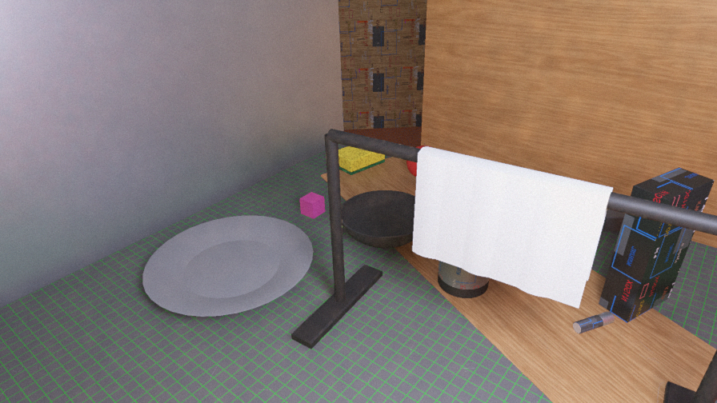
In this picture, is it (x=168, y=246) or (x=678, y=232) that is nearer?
(x=678, y=232)

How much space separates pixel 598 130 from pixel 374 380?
856 millimetres

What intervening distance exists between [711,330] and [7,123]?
898 millimetres

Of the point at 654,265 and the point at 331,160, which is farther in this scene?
the point at 654,265

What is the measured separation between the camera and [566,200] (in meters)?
0.379

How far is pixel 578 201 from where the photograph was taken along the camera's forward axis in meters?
0.374

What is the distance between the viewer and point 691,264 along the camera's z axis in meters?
0.678

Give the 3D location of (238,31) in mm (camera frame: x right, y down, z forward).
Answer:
(-206, -293, 818)

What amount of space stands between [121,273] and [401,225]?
1.409 ft

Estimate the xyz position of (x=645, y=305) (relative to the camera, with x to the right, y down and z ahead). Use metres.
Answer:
(0.353, 0.128, 0.585)

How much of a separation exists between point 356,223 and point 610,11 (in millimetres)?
704

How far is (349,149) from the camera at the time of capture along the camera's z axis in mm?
982

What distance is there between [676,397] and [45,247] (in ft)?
2.619

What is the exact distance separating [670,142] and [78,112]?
1101 mm

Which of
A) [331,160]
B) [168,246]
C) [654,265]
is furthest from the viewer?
[168,246]

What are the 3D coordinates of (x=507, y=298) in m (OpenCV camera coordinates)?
(0.196, 0.128, 0.625)

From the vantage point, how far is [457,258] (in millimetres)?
463

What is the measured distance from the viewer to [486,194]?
1.367 feet

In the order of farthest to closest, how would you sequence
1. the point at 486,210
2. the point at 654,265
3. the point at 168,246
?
the point at 168,246, the point at 654,265, the point at 486,210

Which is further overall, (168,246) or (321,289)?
(168,246)

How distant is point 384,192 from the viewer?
802 mm

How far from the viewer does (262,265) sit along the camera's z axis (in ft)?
2.282

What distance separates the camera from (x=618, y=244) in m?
0.561
